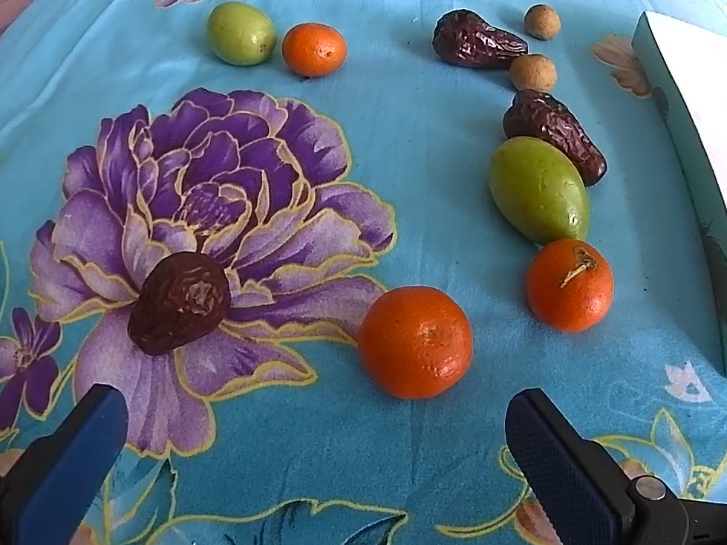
What's the orange seen at x=414, y=340's width, in centimeters? Leave out the unit.
Answer: 3.6
